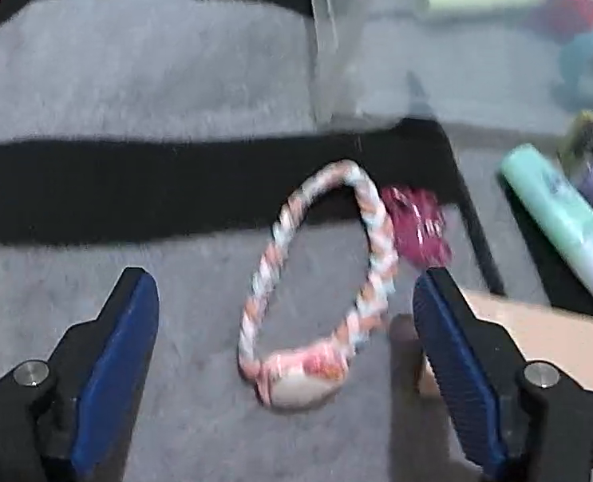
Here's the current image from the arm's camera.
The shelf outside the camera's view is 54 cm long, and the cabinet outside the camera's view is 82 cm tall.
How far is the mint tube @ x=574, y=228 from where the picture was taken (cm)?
15.2 centimetres
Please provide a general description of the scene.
A multicoloured braided loop with a pale, rounded piece attached lies on a grey and black fabric surface, with the gripper's jaws on either side of it. Several other items surround it, including a dark pink object, a mint-coloured tube and a light beige block. A translucent container holding blurred, colourful items stands in the background.
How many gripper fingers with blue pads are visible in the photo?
Two gripper fingers
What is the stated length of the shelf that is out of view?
54 cm
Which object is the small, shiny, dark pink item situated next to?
The small, shiny, dark pink item is next to the braided loop.
